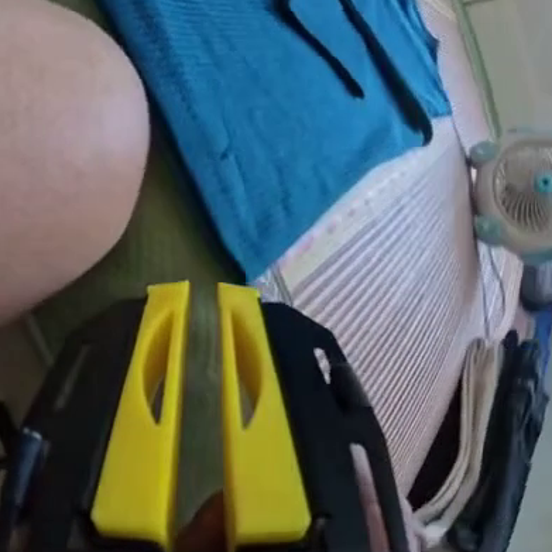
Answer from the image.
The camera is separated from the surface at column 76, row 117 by 0.184 m.
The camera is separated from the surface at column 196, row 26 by 0.366 m.
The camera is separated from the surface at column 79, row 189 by 0.196 m.
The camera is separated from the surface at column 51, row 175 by 0.176 m.
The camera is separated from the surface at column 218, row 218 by 0.362 m.
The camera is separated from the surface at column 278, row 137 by 0.453 m.
